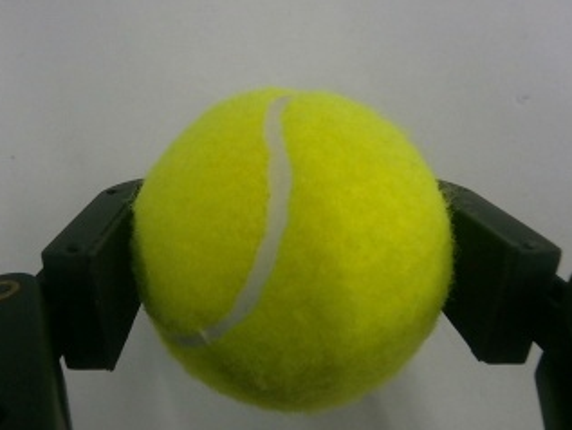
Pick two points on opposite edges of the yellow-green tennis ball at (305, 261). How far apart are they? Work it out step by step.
Actual span: about 6.1 cm
Opposite edges: (180, 136), (405, 361)
Span in the image = sqrt((405 - 180)^2 + (361 - 136)^2) = 318 px
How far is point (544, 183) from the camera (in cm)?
13.6
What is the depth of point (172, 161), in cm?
7.8
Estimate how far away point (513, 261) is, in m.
0.070
